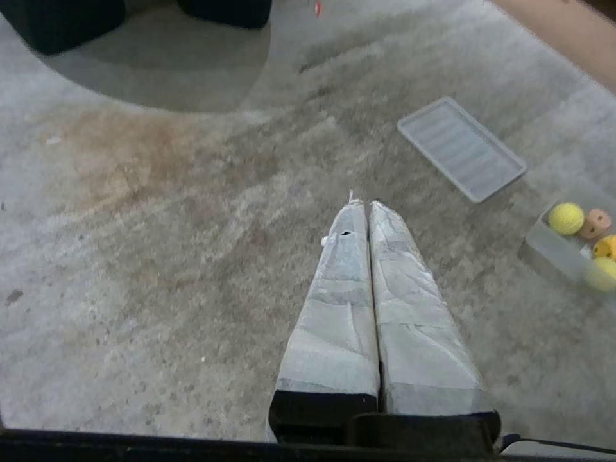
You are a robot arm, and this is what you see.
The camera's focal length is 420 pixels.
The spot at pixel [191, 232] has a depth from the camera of 0.782 m.
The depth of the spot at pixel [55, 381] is 0.639 m.
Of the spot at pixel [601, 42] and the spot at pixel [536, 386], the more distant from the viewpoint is the spot at pixel [601, 42].
